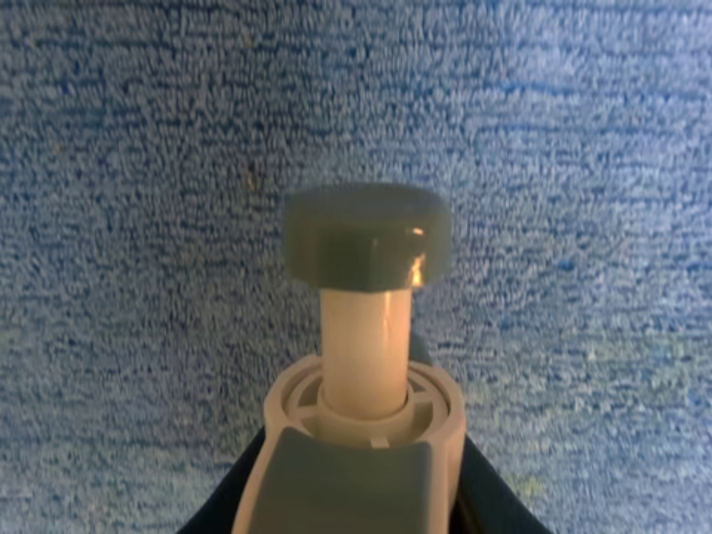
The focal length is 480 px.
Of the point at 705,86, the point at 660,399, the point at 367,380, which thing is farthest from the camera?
the point at 660,399

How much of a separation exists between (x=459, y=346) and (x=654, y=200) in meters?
0.053

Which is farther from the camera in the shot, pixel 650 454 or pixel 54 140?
pixel 650 454

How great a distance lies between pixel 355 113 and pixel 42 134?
6.6 centimetres

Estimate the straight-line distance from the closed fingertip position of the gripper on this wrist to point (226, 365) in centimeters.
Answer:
3.8

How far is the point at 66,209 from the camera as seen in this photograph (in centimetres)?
10.4

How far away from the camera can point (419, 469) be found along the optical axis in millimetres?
67

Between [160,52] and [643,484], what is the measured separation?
0.158 meters

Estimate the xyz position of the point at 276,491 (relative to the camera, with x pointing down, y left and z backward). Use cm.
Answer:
(3.2, 1.1, -6.8)

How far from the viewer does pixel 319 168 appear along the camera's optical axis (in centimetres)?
10.2

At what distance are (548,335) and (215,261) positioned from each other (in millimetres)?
80

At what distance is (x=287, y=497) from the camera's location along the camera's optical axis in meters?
0.067

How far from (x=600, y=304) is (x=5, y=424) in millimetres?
152

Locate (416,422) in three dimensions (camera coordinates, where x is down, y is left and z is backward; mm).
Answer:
(26, -10, -79)

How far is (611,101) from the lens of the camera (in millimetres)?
98

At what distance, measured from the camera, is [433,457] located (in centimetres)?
6.9

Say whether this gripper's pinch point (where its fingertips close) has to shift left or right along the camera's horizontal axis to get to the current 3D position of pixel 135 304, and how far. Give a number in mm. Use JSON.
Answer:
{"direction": "left", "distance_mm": 50}

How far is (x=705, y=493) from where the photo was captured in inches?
5.16

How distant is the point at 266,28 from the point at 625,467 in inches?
5.44

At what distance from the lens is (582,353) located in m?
0.117

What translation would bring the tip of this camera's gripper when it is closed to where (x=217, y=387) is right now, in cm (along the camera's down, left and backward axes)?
(-0.6, 3.3, -2.3)

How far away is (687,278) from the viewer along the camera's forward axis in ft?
0.364

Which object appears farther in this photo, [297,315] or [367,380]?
[297,315]

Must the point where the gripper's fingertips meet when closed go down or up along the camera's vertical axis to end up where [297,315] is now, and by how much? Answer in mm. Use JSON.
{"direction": "up", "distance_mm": 25}

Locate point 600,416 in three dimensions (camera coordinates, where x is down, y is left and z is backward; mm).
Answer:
(38, -62, -123)

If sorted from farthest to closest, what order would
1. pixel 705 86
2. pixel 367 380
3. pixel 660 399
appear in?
pixel 660 399, pixel 705 86, pixel 367 380
